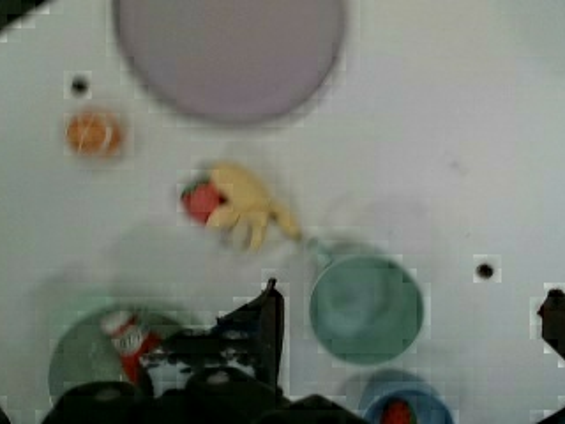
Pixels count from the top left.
camera-to-table near <488, 159> distance	594mm.
point <159, 198> to the table near <488, 159> straight line	363mm.
range to point <159, 198>	603mm.
point <401, 207> depth value	598mm.
lens-to-point <557, 147> distance	591mm.
point <475, 205> depth	595mm.
